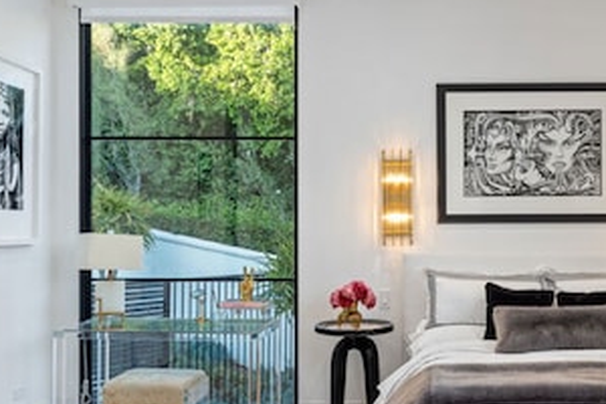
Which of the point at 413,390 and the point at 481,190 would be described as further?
the point at 481,190

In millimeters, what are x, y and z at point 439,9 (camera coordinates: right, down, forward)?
(892, -1247, 5478)

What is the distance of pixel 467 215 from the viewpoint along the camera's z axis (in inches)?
211

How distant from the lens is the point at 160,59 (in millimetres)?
5903

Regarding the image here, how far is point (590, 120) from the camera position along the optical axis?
17.3ft

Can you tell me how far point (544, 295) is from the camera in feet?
15.0

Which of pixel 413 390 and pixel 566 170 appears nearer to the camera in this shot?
pixel 413 390

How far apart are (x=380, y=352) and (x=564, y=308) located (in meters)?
1.53

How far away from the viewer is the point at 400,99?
5.48 metres

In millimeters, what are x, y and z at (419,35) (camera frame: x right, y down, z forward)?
(763, -1078, 5489)

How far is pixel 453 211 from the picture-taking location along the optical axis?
5.37 meters

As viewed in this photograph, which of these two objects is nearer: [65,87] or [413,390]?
[413,390]

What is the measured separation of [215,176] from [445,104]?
63.5 inches

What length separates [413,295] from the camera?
5254 mm

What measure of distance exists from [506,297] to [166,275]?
7.71ft

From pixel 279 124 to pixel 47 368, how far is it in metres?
2.20

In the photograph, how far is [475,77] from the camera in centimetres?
542

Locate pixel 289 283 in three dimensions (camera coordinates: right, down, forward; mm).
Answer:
(-80, 547, 5605)

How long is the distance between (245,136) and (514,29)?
190cm

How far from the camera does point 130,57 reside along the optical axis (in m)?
5.93

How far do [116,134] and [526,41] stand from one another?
2792 mm
